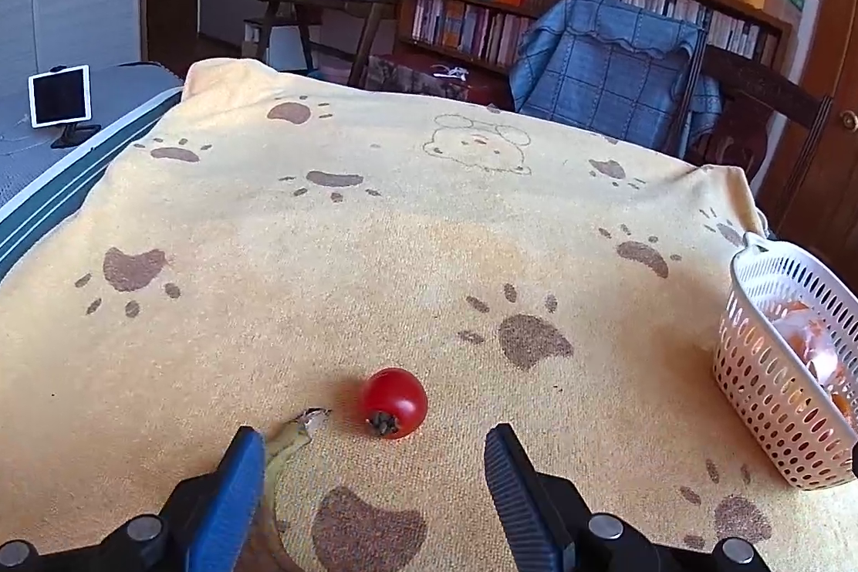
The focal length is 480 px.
(1) Moving the white slotted basket at x=766, y=383 away from the photo's centre by pushing: which side is the pusher on, left or right?
Solution: Left
(2) To move the white slotted basket at x=766, y=383 off the picture by the shortest route, should it be slid left or right?
Solution: Right
